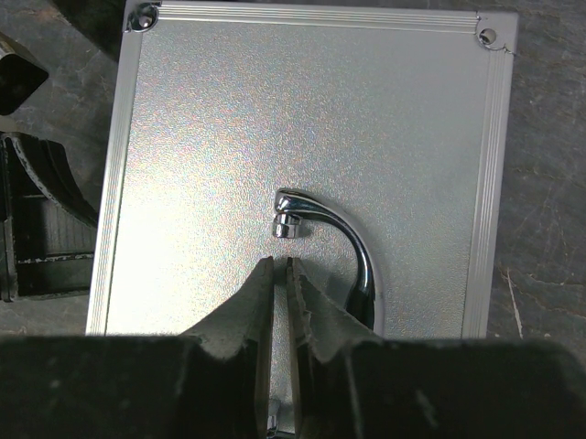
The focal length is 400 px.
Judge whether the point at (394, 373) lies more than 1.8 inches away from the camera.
No
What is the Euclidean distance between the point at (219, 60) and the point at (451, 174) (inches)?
4.0
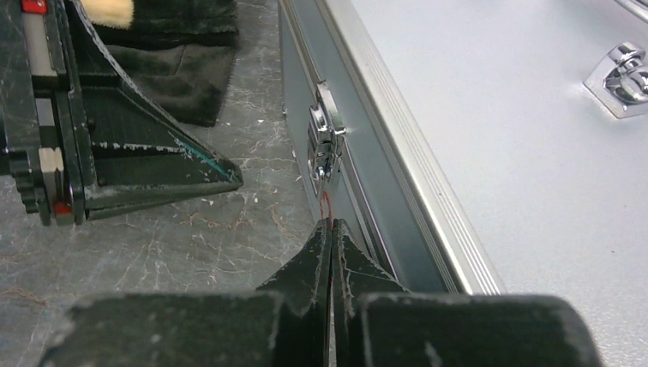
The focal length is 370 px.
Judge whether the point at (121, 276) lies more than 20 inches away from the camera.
No
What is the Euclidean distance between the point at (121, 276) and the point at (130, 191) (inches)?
3.5
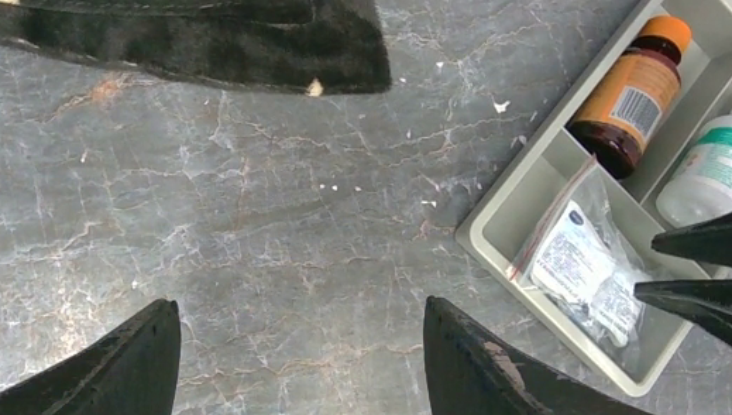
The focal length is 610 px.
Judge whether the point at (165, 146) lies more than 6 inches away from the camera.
Yes
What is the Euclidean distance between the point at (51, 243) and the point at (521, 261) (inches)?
10.0
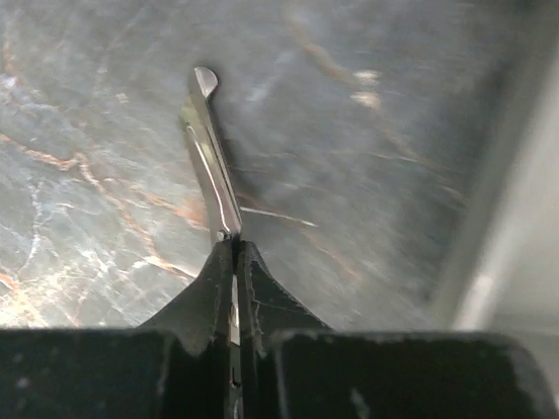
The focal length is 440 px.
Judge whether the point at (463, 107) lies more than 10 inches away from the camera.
No
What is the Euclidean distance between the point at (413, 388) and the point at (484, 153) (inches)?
5.6
